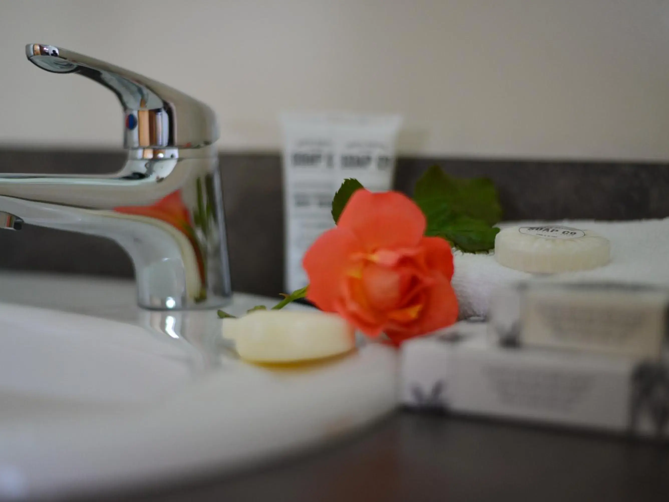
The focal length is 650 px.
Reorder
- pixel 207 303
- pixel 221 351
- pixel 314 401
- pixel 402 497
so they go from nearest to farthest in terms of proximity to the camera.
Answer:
pixel 402 497 → pixel 314 401 → pixel 221 351 → pixel 207 303

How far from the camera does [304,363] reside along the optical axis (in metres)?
0.35

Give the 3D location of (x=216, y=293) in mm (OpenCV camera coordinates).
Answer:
(-94, 34, 514)

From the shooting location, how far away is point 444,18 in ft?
1.79

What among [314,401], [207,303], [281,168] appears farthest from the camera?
[281,168]

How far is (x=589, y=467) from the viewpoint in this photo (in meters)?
0.25

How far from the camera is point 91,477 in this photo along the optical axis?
0.77 ft

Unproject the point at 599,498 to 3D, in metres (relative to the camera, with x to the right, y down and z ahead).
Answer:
(0.09, 0.09, 0.23)

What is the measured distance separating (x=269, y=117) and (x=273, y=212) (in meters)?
0.09

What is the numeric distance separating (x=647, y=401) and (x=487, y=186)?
10.8 inches

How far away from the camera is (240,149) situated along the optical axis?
2.03 feet

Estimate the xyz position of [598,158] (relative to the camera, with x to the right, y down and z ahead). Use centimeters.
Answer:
(21, -7, 52)

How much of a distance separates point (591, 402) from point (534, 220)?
28 cm

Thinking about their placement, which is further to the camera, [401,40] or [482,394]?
[401,40]

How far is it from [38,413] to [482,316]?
0.30 meters

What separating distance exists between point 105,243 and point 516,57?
1.44ft

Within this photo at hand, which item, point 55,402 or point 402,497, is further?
point 55,402

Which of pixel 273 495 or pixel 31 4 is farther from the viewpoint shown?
pixel 31 4

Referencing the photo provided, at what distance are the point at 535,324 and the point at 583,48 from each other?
0.32m

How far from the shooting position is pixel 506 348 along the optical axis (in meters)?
0.29

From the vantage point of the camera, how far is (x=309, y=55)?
1.93 feet

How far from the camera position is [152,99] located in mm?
456

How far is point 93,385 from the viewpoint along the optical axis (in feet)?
1.41
